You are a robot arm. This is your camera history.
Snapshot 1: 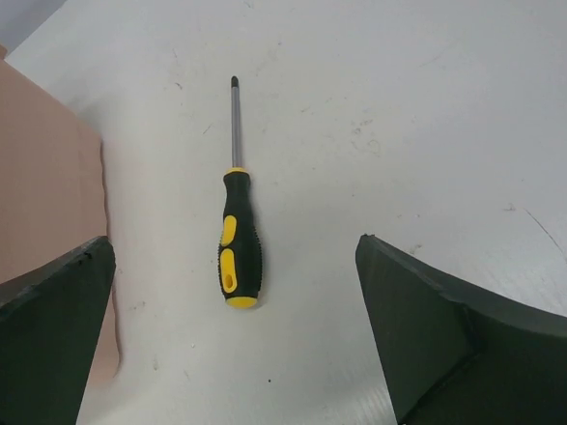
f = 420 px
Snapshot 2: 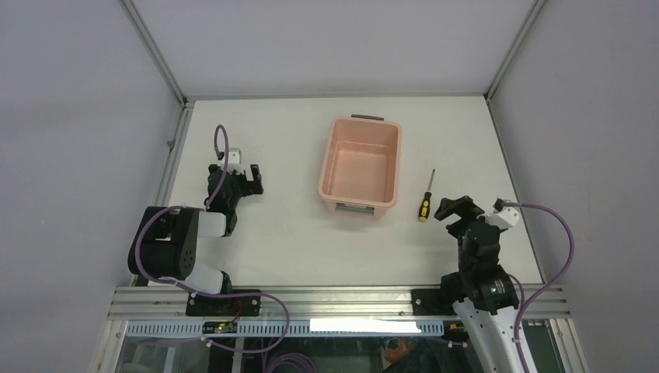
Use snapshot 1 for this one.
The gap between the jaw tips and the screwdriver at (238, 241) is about 130 millimeters.
